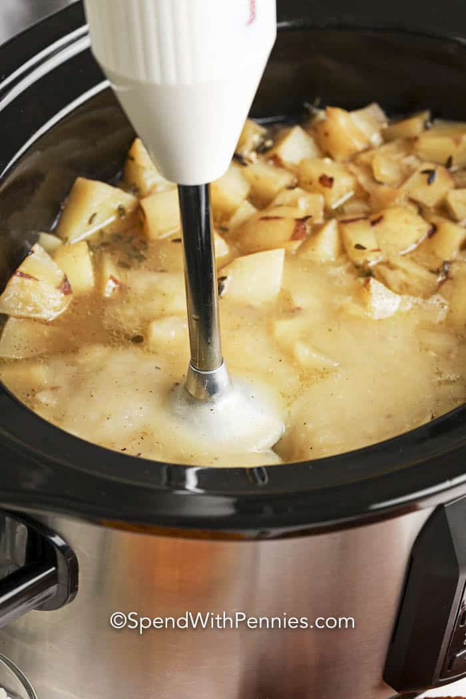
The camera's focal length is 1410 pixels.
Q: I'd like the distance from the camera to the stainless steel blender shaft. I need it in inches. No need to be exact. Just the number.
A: 34
